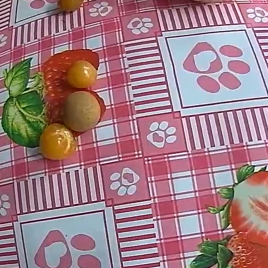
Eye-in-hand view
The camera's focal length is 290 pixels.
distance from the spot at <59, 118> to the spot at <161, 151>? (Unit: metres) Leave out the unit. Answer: 0.079
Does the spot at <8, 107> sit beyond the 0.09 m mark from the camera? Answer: Yes
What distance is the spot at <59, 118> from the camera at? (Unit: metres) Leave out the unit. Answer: 0.212
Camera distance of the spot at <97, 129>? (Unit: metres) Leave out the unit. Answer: 0.205
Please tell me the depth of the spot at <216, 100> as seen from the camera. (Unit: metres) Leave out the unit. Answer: 0.200
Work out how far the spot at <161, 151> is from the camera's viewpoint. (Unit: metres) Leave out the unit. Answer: 0.193
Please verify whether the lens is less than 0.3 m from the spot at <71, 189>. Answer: Yes
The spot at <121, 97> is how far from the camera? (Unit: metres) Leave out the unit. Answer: 0.209
